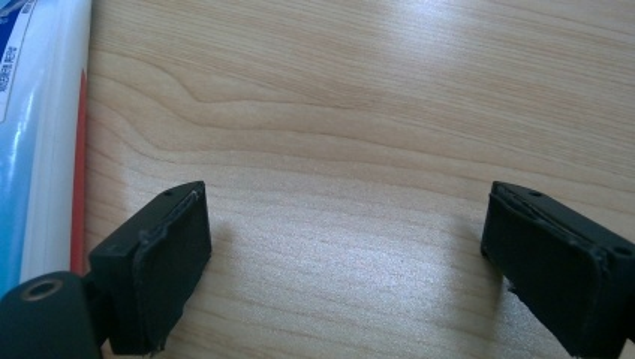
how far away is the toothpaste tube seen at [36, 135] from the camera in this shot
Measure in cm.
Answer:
It's 9.5 cm away.
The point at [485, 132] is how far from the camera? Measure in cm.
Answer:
It's 12.3 cm away.
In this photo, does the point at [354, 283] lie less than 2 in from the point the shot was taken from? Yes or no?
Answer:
no
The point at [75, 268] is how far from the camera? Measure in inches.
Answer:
Roughly 3.7 in from the viewpoint.
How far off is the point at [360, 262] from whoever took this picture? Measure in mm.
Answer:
101 mm, roughly.
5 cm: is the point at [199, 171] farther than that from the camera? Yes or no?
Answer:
yes
